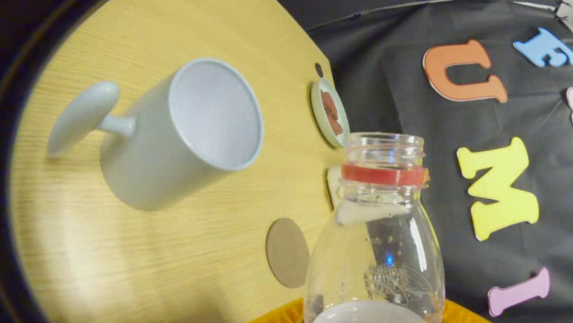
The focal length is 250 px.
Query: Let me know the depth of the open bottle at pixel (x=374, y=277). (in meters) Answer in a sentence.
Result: The open bottle at pixel (x=374, y=277) is at a depth of 0.071 m.
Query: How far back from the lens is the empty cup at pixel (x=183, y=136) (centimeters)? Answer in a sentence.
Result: The empty cup at pixel (x=183, y=136) is at a depth of 10.4 cm.
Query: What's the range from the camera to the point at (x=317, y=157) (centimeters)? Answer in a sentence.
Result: Relative to the camera, the point at (x=317, y=157) sits at a depth of 56.0 cm.
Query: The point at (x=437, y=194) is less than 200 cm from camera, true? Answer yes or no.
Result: yes
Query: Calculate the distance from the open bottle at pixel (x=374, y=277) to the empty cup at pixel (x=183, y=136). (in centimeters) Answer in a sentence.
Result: The real-world distance between the open bottle at pixel (x=374, y=277) and the empty cup at pixel (x=183, y=136) is approximately 10.0 cm.
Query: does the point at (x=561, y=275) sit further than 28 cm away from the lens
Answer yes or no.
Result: yes
